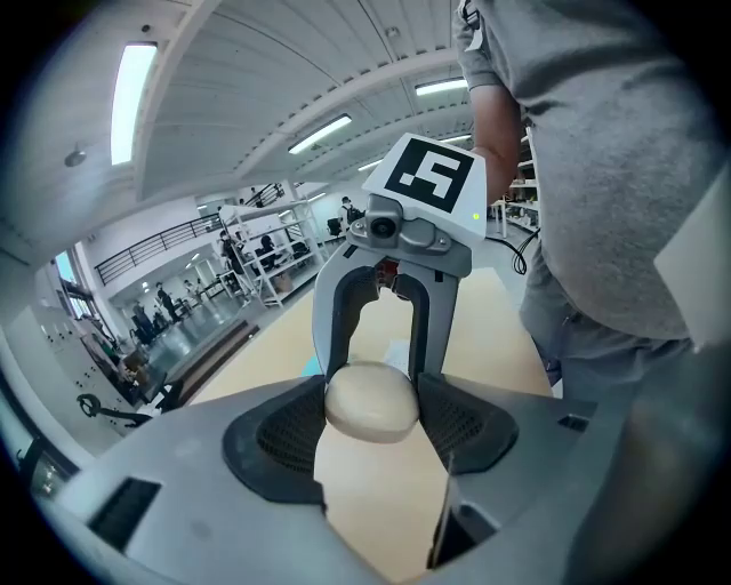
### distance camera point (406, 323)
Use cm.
55.7 cm

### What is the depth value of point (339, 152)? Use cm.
359.5 cm

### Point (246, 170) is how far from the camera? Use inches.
99.5 in

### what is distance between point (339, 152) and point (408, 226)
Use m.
4.950 m

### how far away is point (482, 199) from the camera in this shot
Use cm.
9.0 cm

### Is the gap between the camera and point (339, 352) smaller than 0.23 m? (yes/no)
Yes

